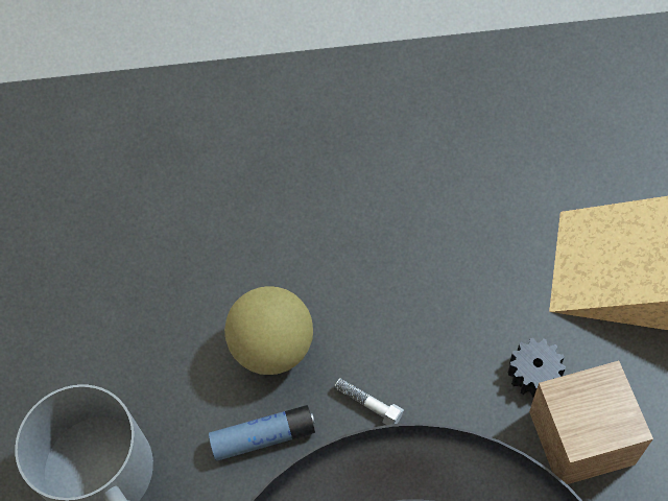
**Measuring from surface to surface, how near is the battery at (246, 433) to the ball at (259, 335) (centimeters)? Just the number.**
2.4

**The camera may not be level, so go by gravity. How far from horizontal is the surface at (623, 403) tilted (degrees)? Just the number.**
0

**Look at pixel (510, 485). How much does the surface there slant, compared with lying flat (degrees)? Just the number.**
32

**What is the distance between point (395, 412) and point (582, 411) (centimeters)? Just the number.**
11.7

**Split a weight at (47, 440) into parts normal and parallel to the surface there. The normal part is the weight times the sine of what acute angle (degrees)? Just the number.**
1

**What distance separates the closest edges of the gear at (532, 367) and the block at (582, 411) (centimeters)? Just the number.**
0.7

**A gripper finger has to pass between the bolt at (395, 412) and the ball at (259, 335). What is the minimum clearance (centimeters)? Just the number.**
2.6

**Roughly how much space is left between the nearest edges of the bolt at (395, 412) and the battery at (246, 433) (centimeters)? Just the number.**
2.1

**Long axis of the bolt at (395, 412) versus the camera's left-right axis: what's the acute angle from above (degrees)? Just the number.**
33

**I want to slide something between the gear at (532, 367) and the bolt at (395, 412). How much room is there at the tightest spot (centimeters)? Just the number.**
7.3

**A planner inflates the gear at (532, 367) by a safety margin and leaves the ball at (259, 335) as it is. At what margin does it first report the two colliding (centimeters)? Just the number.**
12.7

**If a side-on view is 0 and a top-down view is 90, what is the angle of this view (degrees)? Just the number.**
61

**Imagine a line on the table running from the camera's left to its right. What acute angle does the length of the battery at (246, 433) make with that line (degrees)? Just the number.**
16

